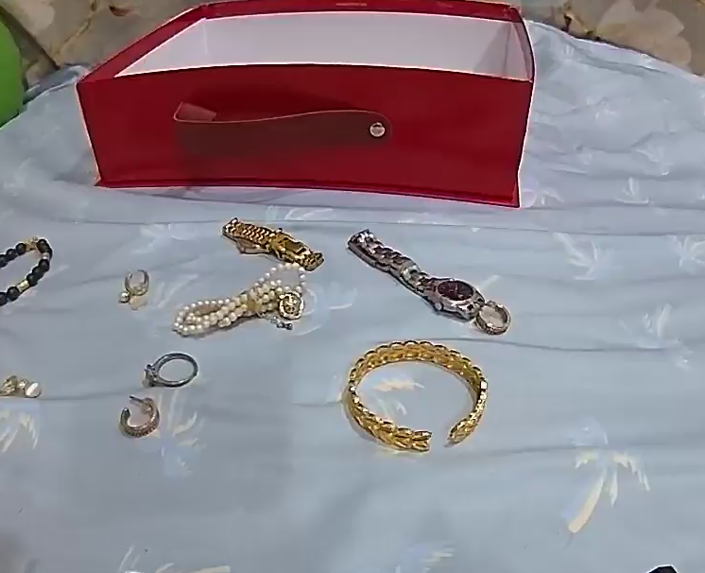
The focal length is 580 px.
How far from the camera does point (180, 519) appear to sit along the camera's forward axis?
199mm

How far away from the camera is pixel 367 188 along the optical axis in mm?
405

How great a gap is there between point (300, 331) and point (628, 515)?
6.71 inches

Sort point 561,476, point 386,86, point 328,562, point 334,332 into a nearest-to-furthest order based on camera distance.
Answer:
point 328,562, point 561,476, point 334,332, point 386,86

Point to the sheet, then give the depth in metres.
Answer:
(681, 369), 0.258 metres

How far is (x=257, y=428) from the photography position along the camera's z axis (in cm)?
23.4

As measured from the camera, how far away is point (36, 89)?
707 millimetres

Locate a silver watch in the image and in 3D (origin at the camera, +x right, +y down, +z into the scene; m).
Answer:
(426, 279), at (0.039, -0.004, 0.312)

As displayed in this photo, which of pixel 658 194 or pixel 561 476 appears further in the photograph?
pixel 658 194

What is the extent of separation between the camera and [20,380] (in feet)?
0.86

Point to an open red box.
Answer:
(313, 132)

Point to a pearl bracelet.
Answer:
[242,307]

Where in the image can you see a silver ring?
(171, 371)

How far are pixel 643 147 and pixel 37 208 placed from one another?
1.707ft

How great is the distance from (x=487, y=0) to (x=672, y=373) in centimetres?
55.4

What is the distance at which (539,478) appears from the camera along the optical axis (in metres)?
0.21

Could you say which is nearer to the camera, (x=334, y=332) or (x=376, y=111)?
(x=334, y=332)

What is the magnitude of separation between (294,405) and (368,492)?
0.05 metres

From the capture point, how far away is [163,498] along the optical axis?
20.7cm

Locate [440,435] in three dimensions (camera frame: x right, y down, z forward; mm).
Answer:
(35, 59, 228)

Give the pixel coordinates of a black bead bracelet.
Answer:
[12,271]

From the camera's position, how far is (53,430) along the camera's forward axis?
23.6cm

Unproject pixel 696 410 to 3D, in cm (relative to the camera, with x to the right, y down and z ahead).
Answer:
(16.0, 5.1, 23.5)
